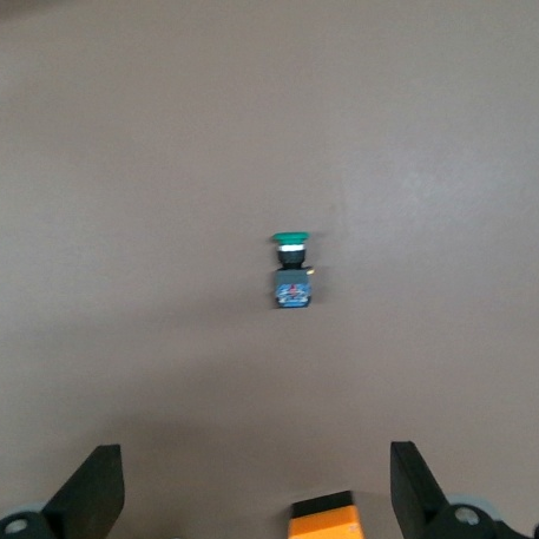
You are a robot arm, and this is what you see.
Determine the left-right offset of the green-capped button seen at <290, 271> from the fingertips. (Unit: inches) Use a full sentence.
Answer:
Measured left/right from the fingertips, the green-capped button seen at <290, 271> sits 0.7 inches right.
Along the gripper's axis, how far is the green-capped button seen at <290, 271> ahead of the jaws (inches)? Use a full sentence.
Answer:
Along where the gripper points, the separation between its tips and the green-capped button seen at <290, 271> is 12.4 inches.
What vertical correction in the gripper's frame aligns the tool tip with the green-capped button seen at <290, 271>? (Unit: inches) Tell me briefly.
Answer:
Move 1.5 inches up.
